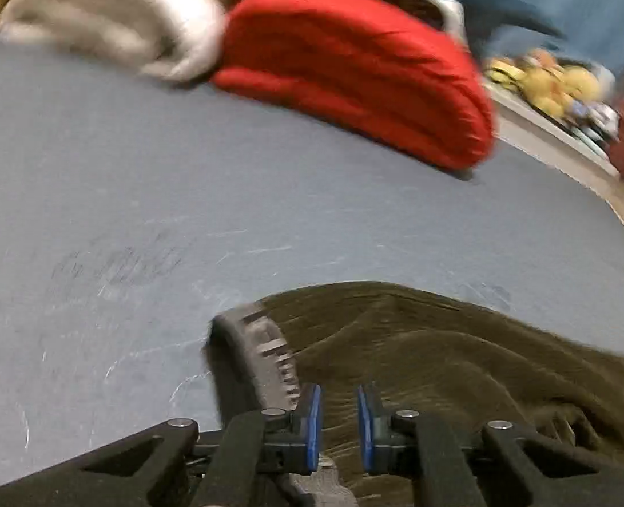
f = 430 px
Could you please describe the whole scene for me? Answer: A dark two-fingered gripper is positioned over an olive-brown garment with a grey band, lying on a flat grey surface. Behind it are a puffy red item and a beige, soft-looking bundle. In the upper right corner, a blurry container holds what look like yellow and orange plush toys.
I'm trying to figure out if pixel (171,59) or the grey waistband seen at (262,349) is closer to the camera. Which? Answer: the grey waistband seen at (262,349)
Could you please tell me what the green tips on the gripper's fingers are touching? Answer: The tips are blue, not green, and they don't clearly touch anything.
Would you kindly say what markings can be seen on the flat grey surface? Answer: Pale scratches and scuff marks.
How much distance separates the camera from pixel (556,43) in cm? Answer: 147.4 centimeters
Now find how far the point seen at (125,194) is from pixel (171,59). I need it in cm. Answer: 34.9 centimeters
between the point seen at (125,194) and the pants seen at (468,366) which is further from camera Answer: the point seen at (125,194)
